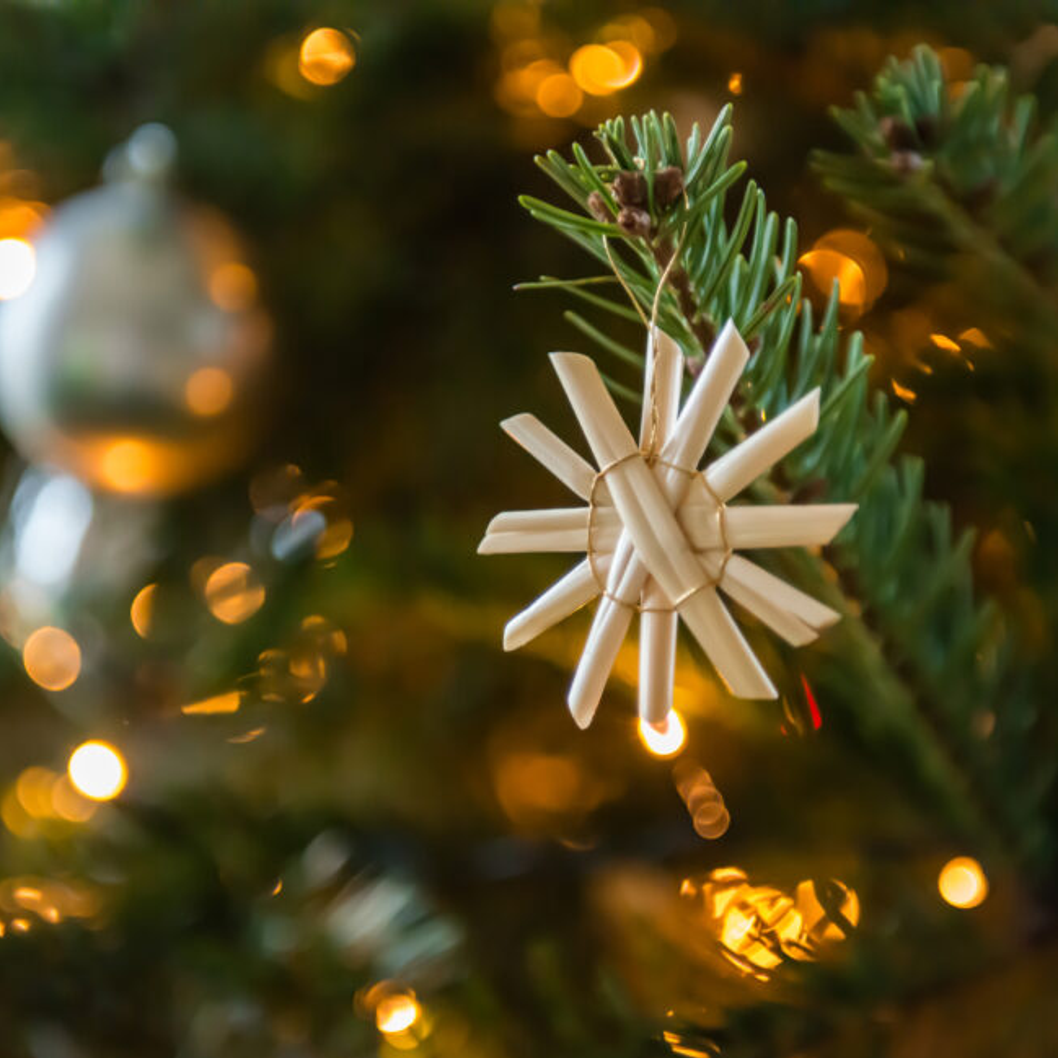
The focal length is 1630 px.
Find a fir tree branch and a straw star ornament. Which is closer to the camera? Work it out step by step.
Fir tree branch: at (895, 535), depth ≈ 23.3 cm
Straw star ornament: at (665, 527), depth ≈ 20.7 cm
Compare the depths: 20.7 < 23.3
Closer: straw star ornament
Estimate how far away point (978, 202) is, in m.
0.240
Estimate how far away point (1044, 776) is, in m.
0.272
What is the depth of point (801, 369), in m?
0.221
